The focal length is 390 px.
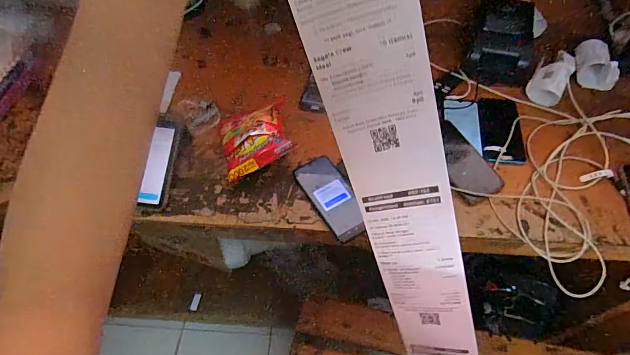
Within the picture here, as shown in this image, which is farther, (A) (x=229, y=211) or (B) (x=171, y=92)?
(B) (x=171, y=92)

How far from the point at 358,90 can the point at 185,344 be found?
1252 millimetres

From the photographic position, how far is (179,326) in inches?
50.99

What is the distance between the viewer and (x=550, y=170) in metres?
0.727

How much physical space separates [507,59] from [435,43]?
155 mm

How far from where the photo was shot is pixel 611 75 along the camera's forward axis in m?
0.859

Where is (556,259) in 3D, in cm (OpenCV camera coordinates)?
(39.5, 13.5, 64.5)

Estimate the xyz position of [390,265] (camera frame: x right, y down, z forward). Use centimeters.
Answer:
(7.4, 8.6, 38.5)

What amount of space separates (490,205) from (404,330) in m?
0.346

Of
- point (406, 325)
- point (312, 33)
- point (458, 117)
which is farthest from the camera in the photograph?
point (458, 117)

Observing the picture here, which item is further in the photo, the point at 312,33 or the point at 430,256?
the point at 430,256

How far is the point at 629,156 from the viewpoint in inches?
31.45

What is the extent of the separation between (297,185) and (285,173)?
33 mm

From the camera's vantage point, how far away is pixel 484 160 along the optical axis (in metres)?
0.735

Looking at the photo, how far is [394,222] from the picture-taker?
0.356m

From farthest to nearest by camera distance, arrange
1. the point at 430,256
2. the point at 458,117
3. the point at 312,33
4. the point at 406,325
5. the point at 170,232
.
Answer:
the point at 170,232 → the point at 458,117 → the point at 406,325 → the point at 430,256 → the point at 312,33

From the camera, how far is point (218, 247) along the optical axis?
4.025 ft

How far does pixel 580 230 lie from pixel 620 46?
1.667 feet

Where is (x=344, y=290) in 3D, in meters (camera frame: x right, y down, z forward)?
(0.068, 0.265, 0.921)

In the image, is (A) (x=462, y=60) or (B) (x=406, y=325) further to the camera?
(A) (x=462, y=60)

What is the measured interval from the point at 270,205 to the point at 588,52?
780 millimetres

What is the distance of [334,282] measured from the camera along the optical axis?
0.925 meters

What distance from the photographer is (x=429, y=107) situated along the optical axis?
11.27 inches
